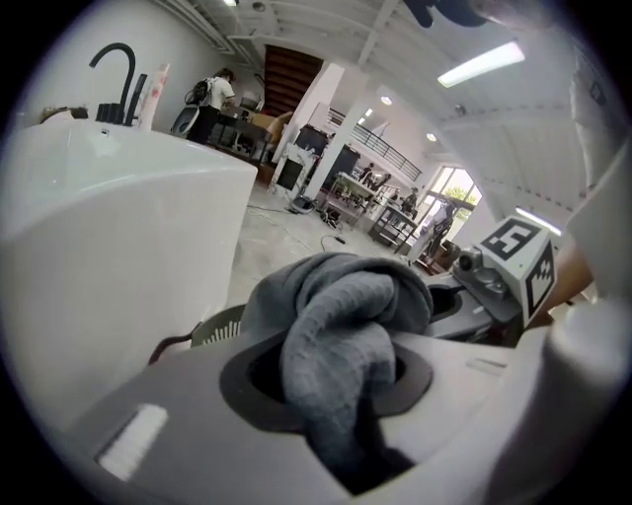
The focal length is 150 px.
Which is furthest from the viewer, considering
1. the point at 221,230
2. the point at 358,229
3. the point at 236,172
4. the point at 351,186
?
the point at 358,229

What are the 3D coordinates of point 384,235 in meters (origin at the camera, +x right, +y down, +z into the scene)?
(1.390, -0.346, 3.014)

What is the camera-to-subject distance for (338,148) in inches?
87.75

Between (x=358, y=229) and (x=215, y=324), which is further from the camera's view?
(x=358, y=229)

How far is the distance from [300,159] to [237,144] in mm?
1257

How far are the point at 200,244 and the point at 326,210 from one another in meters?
2.367

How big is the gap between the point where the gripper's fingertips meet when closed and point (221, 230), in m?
0.290

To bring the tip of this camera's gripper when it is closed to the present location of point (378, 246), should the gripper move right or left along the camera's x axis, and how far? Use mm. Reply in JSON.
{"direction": "right", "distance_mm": 1127}

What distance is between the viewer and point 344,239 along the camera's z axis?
79.40 inches

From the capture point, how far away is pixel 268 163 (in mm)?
2483

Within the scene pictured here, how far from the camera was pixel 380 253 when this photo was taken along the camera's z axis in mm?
2358

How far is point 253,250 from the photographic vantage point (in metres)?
0.938

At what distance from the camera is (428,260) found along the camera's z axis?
3.235m

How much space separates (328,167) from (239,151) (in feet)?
5.300

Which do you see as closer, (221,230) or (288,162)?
(221,230)

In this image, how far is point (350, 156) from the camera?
252.9 centimetres

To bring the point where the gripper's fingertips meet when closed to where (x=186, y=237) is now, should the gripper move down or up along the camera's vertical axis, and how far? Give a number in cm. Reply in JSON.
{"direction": "up", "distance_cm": 7.4}

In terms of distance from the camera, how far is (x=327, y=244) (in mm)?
1600

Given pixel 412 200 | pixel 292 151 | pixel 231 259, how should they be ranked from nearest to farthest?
pixel 231 259, pixel 292 151, pixel 412 200

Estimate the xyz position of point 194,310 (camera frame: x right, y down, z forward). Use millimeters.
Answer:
(-286, 135, 269)

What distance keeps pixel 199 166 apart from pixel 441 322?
32.3 cm

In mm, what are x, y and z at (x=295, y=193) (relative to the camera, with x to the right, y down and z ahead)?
(-358, -882, 2173)

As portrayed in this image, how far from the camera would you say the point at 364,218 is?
9.986 feet

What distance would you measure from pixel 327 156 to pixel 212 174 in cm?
262.5

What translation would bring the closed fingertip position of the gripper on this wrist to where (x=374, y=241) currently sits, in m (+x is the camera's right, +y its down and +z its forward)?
(1.107, -0.261, 2.779)

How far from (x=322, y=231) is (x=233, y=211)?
1588 millimetres

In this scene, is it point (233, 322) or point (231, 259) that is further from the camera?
point (231, 259)
